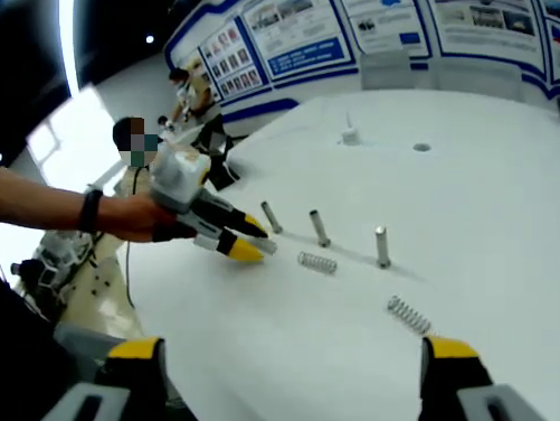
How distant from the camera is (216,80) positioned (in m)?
3.242

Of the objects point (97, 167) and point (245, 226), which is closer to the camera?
point (245, 226)

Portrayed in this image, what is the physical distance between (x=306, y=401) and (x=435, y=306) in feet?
0.530

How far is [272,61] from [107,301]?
3.249m

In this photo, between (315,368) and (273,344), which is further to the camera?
(273,344)

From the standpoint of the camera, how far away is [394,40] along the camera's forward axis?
1454mm

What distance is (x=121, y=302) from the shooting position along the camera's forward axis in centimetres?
173.1

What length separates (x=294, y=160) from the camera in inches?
22.72

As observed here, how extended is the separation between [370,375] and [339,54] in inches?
97.35

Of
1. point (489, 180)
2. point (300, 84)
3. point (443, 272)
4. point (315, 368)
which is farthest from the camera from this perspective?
point (300, 84)

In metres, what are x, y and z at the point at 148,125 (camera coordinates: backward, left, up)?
(-3.786, 2.525, 1.653)

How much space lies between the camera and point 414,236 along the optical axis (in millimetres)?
269

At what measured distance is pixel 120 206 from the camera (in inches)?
11.03

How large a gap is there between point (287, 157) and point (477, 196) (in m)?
0.459

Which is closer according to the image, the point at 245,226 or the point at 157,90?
the point at 245,226

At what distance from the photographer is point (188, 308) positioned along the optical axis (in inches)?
12.68

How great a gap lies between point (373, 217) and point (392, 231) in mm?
41

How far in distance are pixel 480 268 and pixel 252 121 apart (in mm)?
3666

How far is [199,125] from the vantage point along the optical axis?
2.194 m

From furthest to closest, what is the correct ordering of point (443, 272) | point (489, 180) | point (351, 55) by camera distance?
point (351, 55)
point (489, 180)
point (443, 272)

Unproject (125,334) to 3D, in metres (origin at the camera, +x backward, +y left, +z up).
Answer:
(-1.396, 1.269, -0.951)

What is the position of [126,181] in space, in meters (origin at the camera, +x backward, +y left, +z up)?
(-0.970, 0.750, 0.154)

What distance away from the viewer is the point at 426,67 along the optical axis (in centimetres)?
143.5
